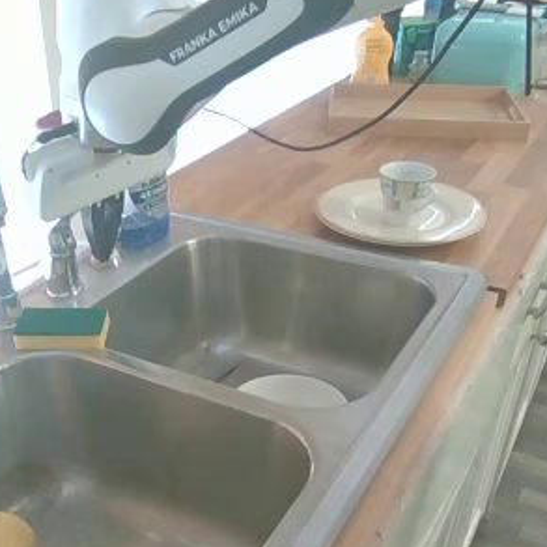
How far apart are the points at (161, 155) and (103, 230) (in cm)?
11.1
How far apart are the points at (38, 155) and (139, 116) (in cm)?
17.5
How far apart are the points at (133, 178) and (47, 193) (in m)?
0.121
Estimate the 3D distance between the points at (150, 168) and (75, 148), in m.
0.120
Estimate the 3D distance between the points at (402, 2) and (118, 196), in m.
0.398
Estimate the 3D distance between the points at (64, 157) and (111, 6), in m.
0.155
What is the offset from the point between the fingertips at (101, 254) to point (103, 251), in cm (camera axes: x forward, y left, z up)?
-1.9, -0.5, 0.2
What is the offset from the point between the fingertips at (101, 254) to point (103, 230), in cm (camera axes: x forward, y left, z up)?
-4.0, -0.7, 2.3
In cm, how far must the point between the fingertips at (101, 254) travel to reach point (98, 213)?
7.4
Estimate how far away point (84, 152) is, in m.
0.771
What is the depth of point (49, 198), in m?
0.773
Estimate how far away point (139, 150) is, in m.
0.651
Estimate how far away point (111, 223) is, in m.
0.875
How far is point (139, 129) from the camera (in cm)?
62.4
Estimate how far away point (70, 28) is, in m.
0.689
